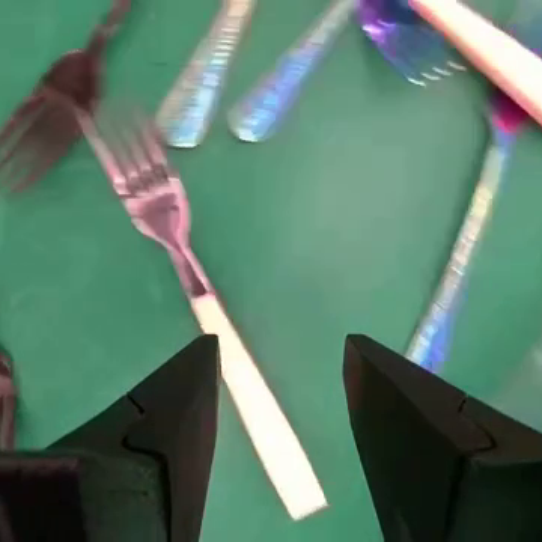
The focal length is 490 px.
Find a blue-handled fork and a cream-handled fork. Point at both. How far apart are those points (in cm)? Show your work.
Blue-handled fork: pixel (536, 30), depth ≈ 22.3 cm
Cream-handled fork: pixel (145, 179), depth ≈ 21.7 cm
Difference in the image plane ≈ 19.3 cm
Depth difference = 22.3 − 21.7 = 0.6 cm
Straight-line distance = √(difference in the image plane² + depth difference²) = √(19.3² + 0.6²) = 19.3 cm
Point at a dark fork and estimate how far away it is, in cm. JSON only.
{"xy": [38, 134], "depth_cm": 21.2}
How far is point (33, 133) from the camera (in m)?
0.212
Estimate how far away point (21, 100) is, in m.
0.210
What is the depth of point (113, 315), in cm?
22.2
